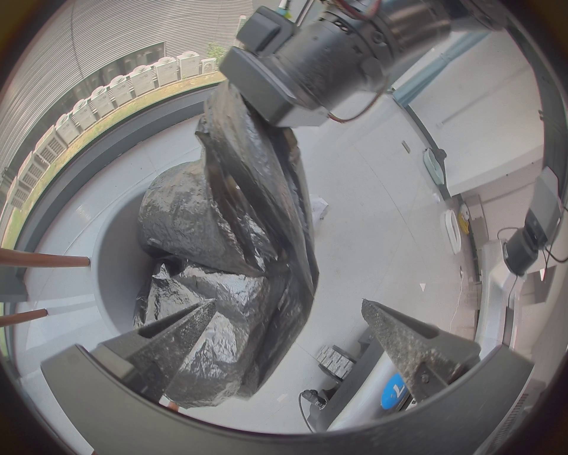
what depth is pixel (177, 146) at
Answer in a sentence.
Pixel (177, 146) lies at roughly 377 mm from the camera.
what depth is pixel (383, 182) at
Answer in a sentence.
Pixel (383, 182) lies at roughly 708 mm from the camera.
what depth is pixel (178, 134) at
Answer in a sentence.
Pixel (178, 134) lies at roughly 384 mm from the camera.
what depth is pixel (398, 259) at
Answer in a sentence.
Pixel (398, 259) lies at roughly 614 mm from the camera.
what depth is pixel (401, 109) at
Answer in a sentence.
Pixel (401, 109) lies at roughly 1501 mm from the camera.
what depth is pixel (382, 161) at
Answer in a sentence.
Pixel (382, 161) lies at roughly 765 mm from the camera.
